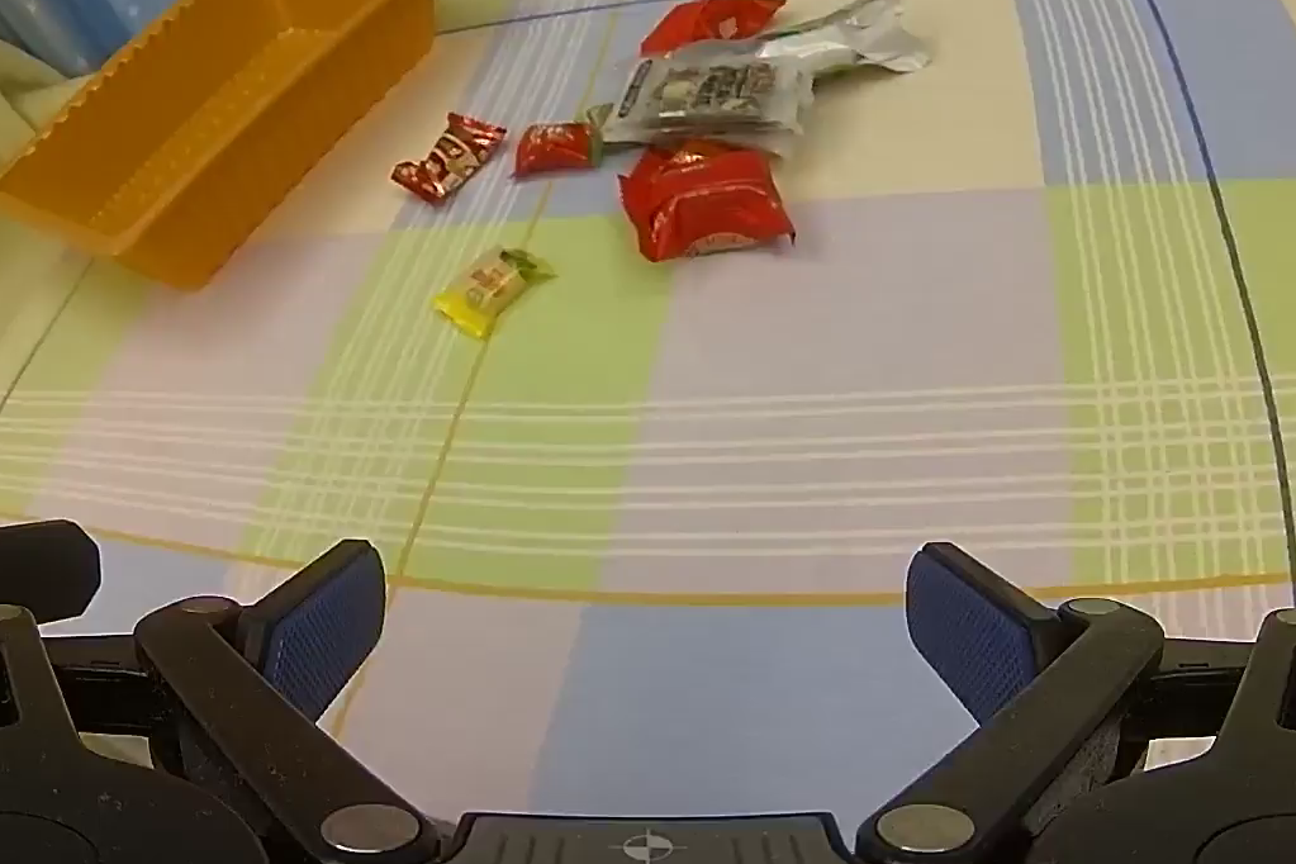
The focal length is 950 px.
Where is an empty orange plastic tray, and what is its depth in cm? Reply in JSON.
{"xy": [139, 161], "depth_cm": 55.8}
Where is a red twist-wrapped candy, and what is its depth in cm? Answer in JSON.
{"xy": [446, 156], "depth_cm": 44.5}
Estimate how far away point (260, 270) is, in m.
0.45
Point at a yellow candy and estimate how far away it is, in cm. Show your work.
Location: (493, 286)
Opposite edges: (454, 325), (528, 252)
Span in pixels = sqrt((528 - 454)^2 + (325 - 252)^2) = 104 px
Physical span: about 4.3 cm
Distance from the camera = focal length * physical span / span in pixels = 950 * 4.3 / 104 = 39.3 cm
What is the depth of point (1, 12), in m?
1.18
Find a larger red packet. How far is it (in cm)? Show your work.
Location: (706, 203)
Opposite edges: (624, 209), (776, 186)
Span in pixels = sqrt((776 - 624)^2 + (209 - 186)^2) = 154 px
Physical span: about 6.0 cm
Distance from the camera = focal length * physical span / span in pixels = 950 * 6.0 / 154 = 37.0 cm
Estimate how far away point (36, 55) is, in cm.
125.3
